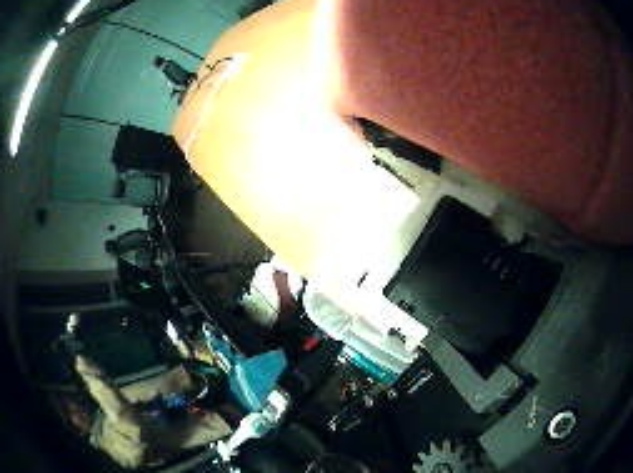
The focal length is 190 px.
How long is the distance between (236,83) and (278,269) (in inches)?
43.52

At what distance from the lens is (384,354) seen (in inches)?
9.90

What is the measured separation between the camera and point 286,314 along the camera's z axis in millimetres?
1135

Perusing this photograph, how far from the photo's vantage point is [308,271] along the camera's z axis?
0.529 meters

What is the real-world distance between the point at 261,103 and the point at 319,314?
0.788 meters

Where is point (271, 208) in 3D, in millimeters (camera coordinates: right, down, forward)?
(-148, -89, 605)

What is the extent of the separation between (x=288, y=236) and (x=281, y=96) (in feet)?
1.713

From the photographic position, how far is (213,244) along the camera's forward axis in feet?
7.627

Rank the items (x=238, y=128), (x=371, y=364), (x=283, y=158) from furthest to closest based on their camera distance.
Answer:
(x=238, y=128), (x=283, y=158), (x=371, y=364)

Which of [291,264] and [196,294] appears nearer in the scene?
[291,264]

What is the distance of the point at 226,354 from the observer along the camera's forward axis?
60.2cm

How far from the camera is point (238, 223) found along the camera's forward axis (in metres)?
2.015

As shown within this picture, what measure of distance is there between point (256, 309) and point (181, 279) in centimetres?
57.0

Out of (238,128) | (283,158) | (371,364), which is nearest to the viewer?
(371,364)

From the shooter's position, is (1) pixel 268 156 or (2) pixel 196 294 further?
(2) pixel 196 294

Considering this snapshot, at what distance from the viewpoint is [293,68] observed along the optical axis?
56.2 centimetres

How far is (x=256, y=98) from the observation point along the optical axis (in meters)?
0.672

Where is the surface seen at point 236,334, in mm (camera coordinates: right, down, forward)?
(-302, 362, 632)

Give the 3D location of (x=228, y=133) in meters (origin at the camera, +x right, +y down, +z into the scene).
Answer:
(-0.420, -0.472, 0.770)

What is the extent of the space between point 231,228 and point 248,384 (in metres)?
1.840

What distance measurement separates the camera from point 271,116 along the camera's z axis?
0.615m

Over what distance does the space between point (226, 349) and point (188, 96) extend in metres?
2.007

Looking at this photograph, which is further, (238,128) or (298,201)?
(238,128)
